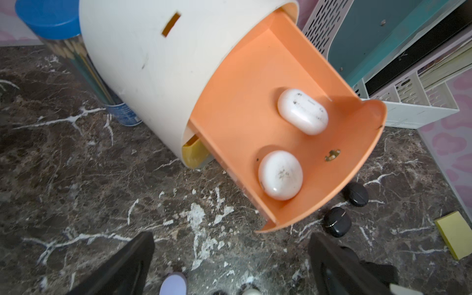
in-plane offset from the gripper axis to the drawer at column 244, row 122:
17 millimetres right, 25 millimetres up.
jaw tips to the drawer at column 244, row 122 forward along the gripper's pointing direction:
122 millimetres.
